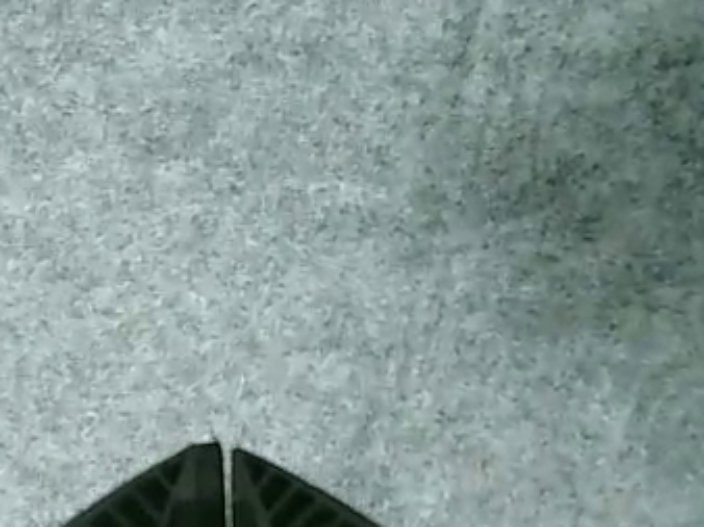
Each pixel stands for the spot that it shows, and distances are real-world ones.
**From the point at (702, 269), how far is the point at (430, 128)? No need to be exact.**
6 cm

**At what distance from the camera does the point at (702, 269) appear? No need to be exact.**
19 cm

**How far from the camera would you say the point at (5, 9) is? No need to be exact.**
18 cm

